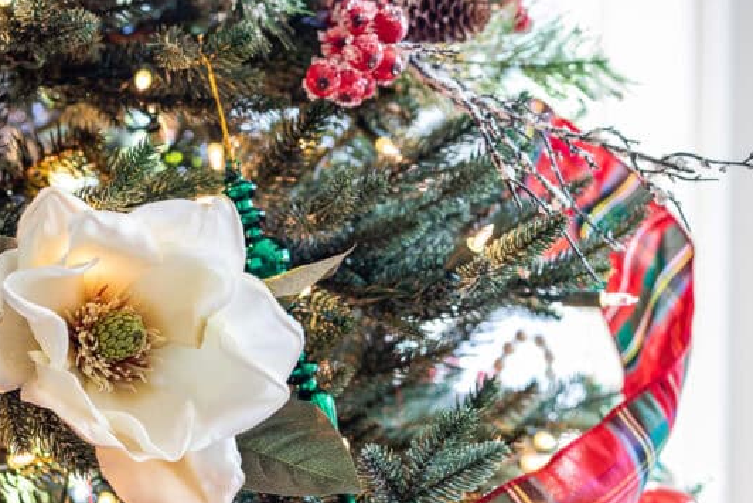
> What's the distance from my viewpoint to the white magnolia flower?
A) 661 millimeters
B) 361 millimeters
A
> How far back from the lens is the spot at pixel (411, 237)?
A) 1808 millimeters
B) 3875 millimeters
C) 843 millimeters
C
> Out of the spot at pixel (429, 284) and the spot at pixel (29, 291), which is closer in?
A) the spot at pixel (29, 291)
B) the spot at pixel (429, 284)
A
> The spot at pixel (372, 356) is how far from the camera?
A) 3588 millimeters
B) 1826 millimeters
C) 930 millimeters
C
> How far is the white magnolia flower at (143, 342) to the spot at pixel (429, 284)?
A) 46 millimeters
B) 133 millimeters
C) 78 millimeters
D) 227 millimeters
D
